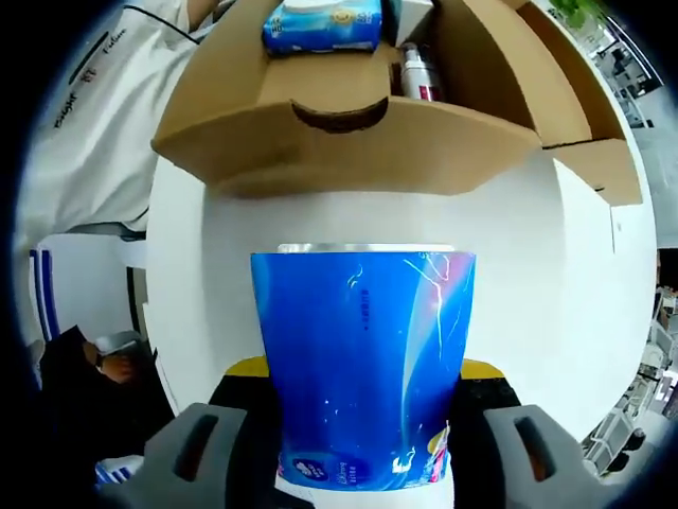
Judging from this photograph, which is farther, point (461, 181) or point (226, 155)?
point (461, 181)

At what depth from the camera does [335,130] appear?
67 mm

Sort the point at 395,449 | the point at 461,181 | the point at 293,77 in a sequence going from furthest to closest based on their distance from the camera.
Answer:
the point at 293,77
the point at 461,181
the point at 395,449

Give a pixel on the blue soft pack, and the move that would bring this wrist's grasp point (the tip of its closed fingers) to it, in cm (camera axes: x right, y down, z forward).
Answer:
(360, 339), offset (-1.0, -2.7, -5.4)

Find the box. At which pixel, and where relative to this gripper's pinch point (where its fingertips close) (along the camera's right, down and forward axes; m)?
(339, 143), offset (-0.018, -0.098, -0.052)

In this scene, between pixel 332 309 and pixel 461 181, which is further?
pixel 461 181

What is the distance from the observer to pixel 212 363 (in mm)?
142

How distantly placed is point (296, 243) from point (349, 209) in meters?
0.040

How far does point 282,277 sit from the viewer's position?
0.076m

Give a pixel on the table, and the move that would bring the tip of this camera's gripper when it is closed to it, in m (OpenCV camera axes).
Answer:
[212, 265], offset (-0.120, -0.050, 0.014)

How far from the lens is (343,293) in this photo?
7.8 centimetres

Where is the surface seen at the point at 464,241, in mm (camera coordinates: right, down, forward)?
(75, -12, 144)

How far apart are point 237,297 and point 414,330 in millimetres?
126

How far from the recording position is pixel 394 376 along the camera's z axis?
0.235ft

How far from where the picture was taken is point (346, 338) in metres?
0.074

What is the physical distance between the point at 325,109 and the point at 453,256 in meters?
0.139

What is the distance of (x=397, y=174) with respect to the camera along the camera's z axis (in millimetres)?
107

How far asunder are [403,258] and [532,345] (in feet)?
0.590

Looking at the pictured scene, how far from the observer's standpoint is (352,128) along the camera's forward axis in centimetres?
6.6

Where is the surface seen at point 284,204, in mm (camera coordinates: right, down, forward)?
(-48, -36, 141)
